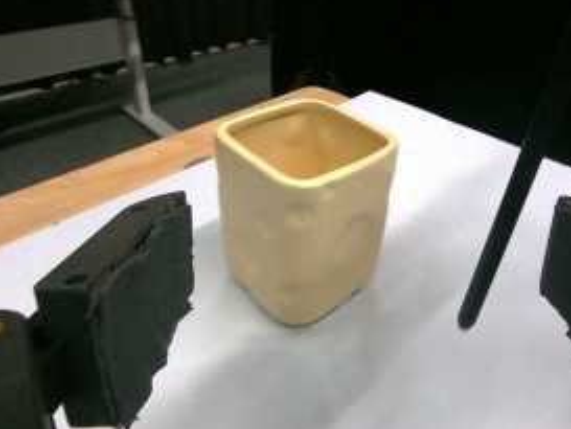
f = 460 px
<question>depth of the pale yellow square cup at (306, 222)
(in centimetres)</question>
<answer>22.6 centimetres, roughly.</answer>
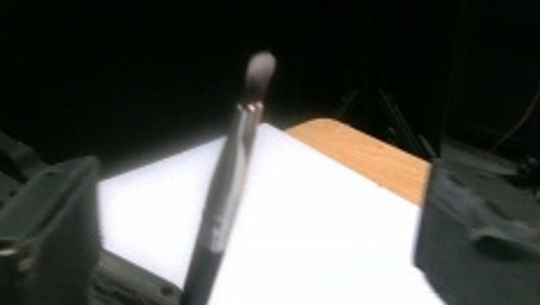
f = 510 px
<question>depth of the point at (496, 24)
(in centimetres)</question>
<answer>152.0 centimetres, roughly.</answer>
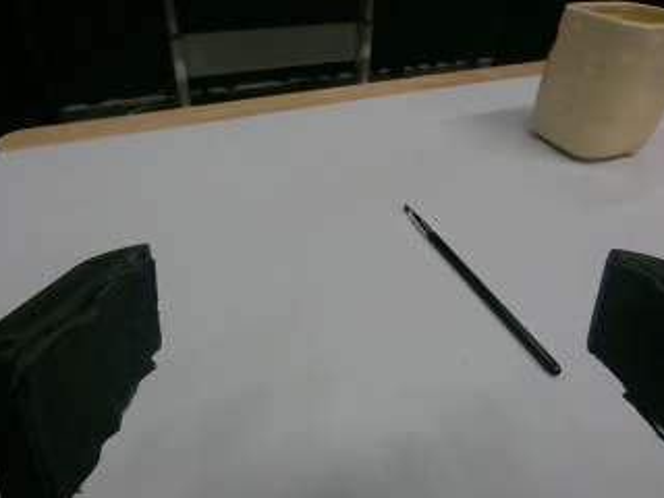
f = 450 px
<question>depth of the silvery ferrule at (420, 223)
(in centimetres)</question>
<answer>29.9 centimetres, roughly.</answer>
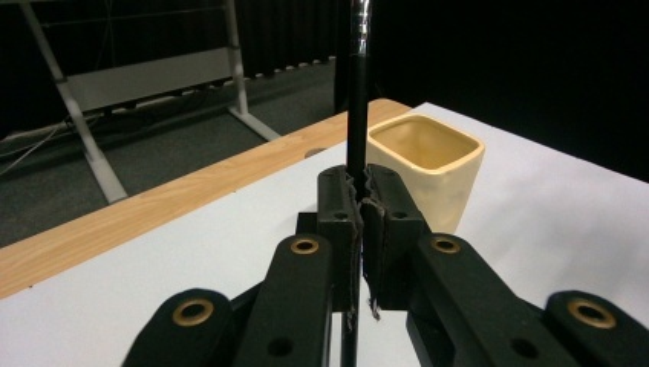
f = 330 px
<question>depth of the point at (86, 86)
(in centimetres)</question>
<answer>134.3 centimetres, roughly.</answer>
